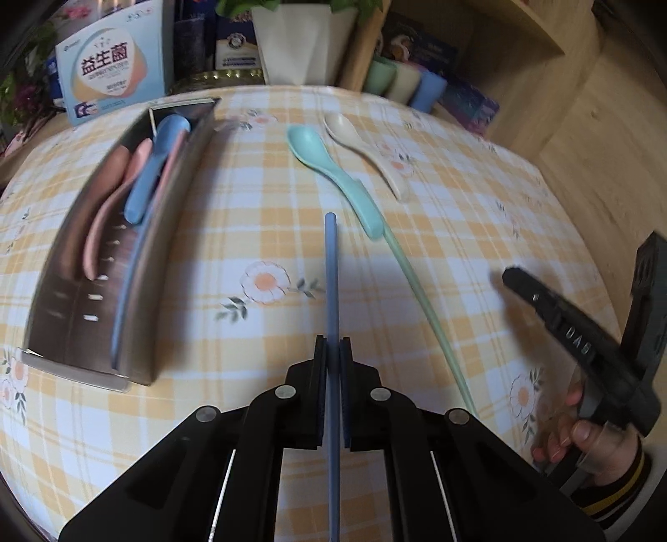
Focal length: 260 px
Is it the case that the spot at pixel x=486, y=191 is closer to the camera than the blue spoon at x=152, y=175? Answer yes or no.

no

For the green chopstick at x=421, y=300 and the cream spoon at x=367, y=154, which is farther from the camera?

the cream spoon

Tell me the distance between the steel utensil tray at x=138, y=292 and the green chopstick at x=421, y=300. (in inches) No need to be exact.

approx. 7 in

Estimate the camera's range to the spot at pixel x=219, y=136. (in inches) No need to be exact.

approx. 9 in

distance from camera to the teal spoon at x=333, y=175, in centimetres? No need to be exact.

approx. 21 cm

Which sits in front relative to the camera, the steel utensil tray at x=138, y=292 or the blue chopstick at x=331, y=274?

the steel utensil tray

